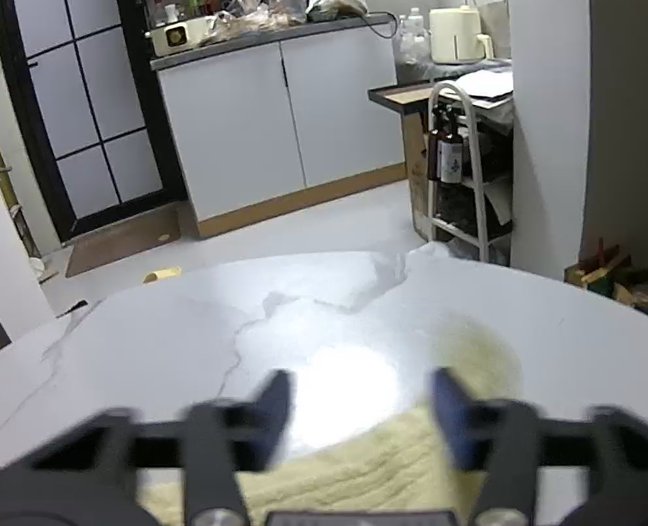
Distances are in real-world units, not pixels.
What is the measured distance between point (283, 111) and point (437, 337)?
5.684 feet

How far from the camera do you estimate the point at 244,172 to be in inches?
75.63

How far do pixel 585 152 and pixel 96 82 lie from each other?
2061mm

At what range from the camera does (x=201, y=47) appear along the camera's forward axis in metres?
1.664

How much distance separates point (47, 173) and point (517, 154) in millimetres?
2092

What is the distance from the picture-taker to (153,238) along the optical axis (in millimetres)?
2112

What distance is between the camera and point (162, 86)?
1646 mm

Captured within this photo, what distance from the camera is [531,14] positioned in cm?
89.1

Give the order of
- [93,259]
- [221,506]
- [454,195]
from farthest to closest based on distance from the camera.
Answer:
[93,259]
[454,195]
[221,506]

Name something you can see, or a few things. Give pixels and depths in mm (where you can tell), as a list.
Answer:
- round white marble-patterned table [170, 360]: 271 mm
- pale yellow towel [366, 472]: 170 mm
- black-framed glass door [66, 47]

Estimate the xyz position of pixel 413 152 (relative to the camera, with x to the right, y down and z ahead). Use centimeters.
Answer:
(29.9, -37.4, 157.9)

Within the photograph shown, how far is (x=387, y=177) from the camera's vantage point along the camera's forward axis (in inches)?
84.08

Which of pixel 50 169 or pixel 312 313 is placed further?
pixel 50 169

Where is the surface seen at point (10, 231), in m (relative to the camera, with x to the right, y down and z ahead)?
(-0.597, -0.059, 0.773)

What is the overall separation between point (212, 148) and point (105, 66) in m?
0.775

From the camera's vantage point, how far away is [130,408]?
0.240 m

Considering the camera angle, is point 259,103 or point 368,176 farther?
point 368,176

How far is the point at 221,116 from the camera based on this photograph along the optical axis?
1.778 meters
